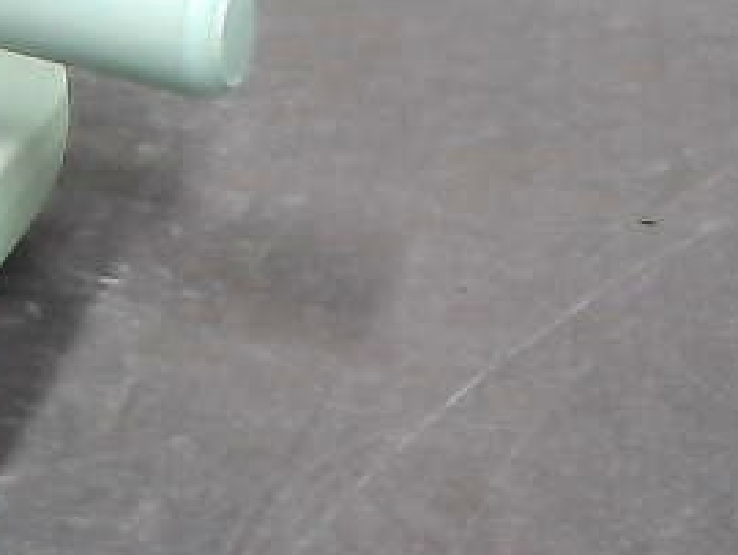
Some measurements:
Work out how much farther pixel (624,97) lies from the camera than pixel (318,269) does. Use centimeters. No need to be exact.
15
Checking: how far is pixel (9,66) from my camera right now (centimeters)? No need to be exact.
37
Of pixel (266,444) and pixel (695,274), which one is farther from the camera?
pixel (695,274)
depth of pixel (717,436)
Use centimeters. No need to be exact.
34
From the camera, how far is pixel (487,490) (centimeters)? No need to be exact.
32
